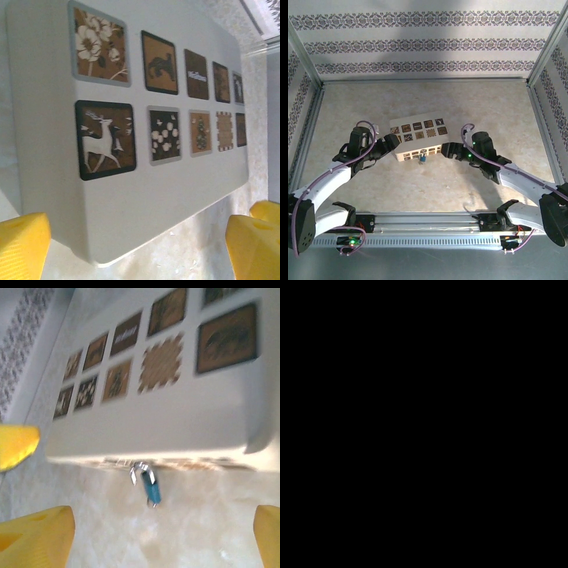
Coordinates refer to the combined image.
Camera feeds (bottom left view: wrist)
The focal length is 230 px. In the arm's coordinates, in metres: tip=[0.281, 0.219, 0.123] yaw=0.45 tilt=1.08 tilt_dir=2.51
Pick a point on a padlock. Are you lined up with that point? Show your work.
Padlock: pixel (150, 487)
Going straight down, the gripper lands at: (262, 524)
Offset right in the picture ≈ -0.085 m
Offset up in the picture ≈ 0.035 m
Picture right, in the arm's axes = (cos(yaw), sin(yaw)) = (cos(0.45), sin(0.45)) = (0.900, 0.435)
Picture up, in the arm's axes = (-sin(yaw), cos(yaw)) = (-0.435, 0.900)
Move = offset right × picture right + offset up × picture up = -0.085 × (0.900, 0.435) + 0.035 × (-0.435, 0.900) = (-0.092, -0.005) m
Target = tip + move = (0.281, 0.219) + (-0.092, -0.005) = (0.189, 0.214) m
Distance to move = √((-0.092)² + (-0.005)²) = 0.092 m
Lined up (within 0.02 m)? 0.092 ≥ 0.02, so no
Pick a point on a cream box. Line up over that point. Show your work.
Cream box: pixel (198, 419)
Going straight down, the gripper lands at: (262, 524)
Offset right in the picture ≈ 0.005 m (measured parallel to the ground, though from here the point appears left of the landing spot)
Offset up in the picture ≈ 0.053 m
Picture right, in the arm's axes = (cos(yaw), sin(yaw)) = (cos(0.45), sin(0.45)) = (0.900, 0.435)
Picture up, in the arm's axes = (-sin(yaw), cos(yaw)) = (-0.435, 0.900)
Move = offset right × picture right + offset up × picture up = 0.005 × (0.900, 0.435) + 0.053 × (-0.435, 0.900) = (-0.019, 0.050) m
Target = tip + move = (0.281, 0.219) + (-0.019, 0.050) = (0.262, 0.269) m
Distance to move = √((-0.019)² + 0.050²) = 0.053 m
Lined up to begin with (within 0.02 m)? 0.053 ≥ 0.02, so no
